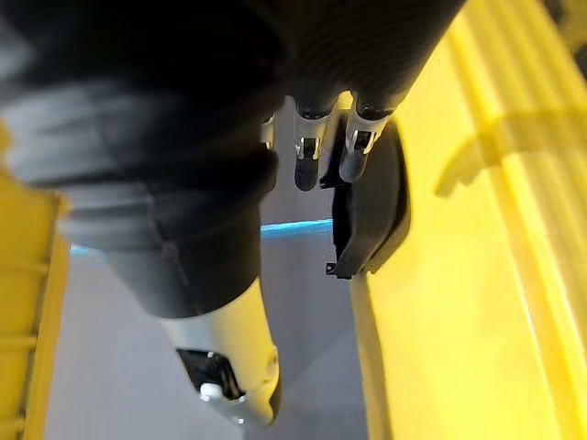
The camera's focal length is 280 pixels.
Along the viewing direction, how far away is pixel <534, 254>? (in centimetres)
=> 16.0 cm
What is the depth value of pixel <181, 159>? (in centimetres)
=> 4.8 cm
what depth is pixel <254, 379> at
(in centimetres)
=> 11.4 cm
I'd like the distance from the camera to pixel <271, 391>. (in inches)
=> 5.2 in
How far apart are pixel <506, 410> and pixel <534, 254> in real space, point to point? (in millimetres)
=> 104 mm
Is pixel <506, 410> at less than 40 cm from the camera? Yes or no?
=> yes
